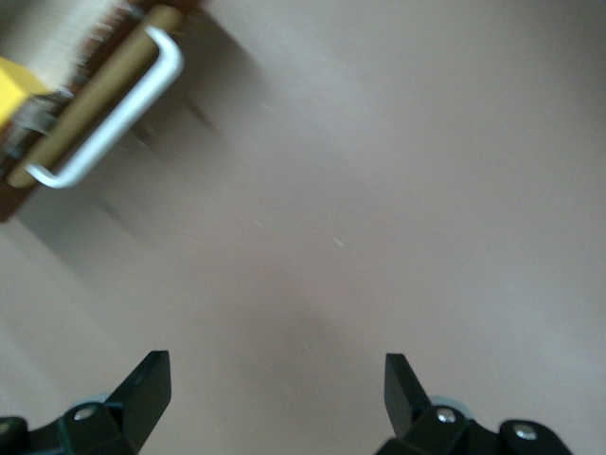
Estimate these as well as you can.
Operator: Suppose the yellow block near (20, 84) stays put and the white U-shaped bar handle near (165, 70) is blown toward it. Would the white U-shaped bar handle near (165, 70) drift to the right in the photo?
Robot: No.
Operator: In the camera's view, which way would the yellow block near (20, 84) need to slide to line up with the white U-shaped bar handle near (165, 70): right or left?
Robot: Right.
